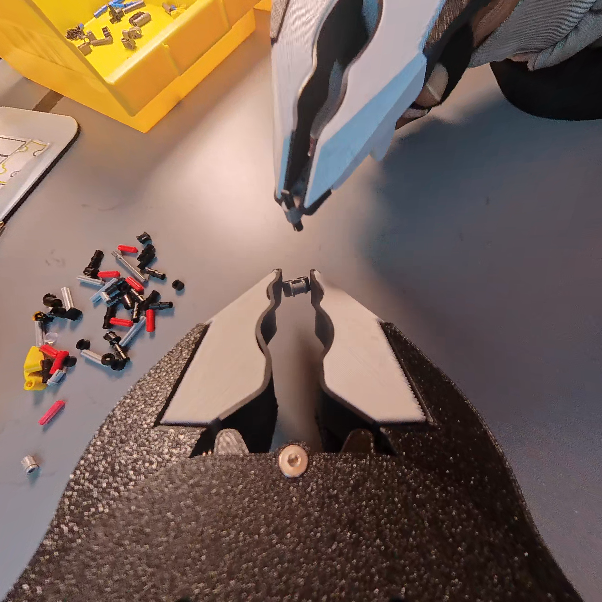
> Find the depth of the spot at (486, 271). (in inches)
roughly 6.2 inches
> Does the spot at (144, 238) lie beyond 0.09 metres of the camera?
yes
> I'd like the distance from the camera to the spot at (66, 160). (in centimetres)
roughly 26.0 centimetres
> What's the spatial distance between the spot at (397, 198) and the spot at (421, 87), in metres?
roughly 0.094 metres
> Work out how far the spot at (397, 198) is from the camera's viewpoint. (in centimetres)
roughly 18.7 centimetres
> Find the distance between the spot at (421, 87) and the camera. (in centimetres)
roughly 9.7 centimetres
